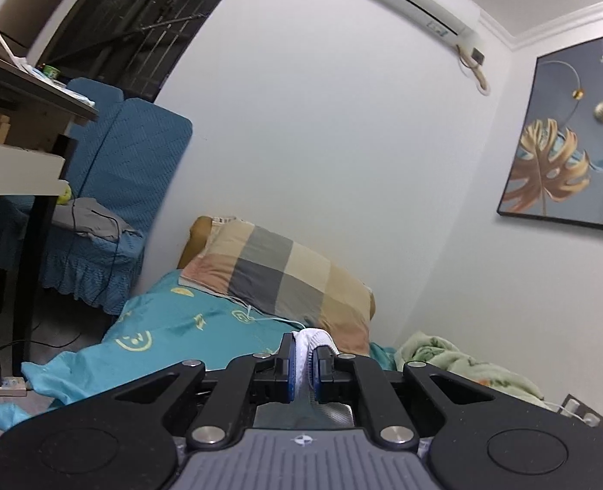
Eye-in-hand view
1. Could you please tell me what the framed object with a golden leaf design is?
A wall picture
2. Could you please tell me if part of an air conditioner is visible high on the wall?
Yes, it is
3. Find the distance between the blue sofa near <127, 171> and the spot at <515, 128>.
Roughly 1.86 metres
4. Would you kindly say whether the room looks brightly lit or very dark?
Fairly brightly lit
